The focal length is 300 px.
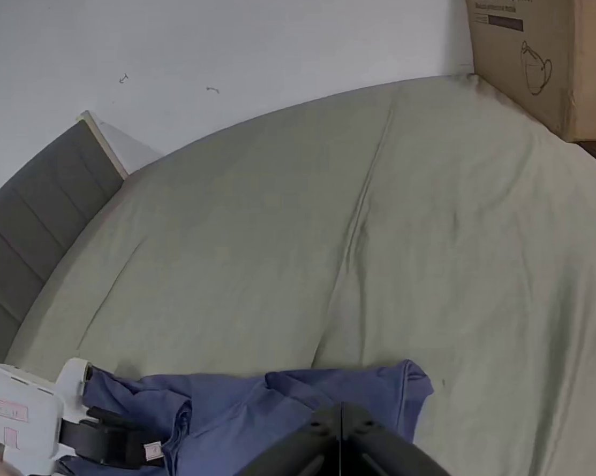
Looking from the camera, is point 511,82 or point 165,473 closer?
point 165,473

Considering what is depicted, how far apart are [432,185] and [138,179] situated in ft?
3.621

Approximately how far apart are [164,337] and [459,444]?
0.378 metres

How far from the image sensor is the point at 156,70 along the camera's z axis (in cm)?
100.3

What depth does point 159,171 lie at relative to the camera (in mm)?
1054

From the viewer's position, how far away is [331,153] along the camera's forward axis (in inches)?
24.22

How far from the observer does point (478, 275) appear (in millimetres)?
286

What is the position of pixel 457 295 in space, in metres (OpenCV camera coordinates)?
(0.162, 0.056, 0.278)

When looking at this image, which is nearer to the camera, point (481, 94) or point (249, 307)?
point (249, 307)

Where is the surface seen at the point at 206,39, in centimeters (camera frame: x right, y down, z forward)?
(-33.9, -71.0, 92.2)

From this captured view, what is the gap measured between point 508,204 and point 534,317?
183 mm

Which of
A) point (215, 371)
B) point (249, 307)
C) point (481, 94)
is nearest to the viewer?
point (215, 371)

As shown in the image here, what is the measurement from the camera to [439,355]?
0.239 metres

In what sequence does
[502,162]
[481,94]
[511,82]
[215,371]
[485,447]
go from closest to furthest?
[485,447]
[215,371]
[502,162]
[511,82]
[481,94]

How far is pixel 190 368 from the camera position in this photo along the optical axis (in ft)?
1.080

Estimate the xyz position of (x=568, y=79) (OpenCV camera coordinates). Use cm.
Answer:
(47.1, -31.9, 35.9)

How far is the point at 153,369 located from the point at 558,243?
0.537m

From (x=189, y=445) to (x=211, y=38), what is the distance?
1152mm

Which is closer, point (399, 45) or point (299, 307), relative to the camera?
point (299, 307)

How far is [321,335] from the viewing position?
0.302 meters

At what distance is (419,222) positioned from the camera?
376 millimetres

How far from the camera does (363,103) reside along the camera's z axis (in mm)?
824

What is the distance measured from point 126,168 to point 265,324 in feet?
4.303
